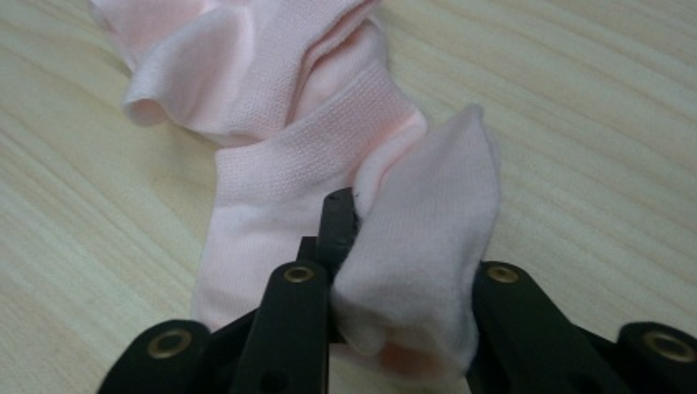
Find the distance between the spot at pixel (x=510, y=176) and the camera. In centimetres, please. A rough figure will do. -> about 12 cm
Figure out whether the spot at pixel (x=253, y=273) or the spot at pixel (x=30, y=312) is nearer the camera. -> the spot at pixel (x=253, y=273)
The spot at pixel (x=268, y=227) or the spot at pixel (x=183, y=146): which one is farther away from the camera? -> the spot at pixel (x=183, y=146)
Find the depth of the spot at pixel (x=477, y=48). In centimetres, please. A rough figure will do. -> about 13 cm
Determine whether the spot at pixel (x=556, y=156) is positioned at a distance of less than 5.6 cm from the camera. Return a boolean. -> false
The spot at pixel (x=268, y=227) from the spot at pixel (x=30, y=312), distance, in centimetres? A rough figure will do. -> about 9 cm
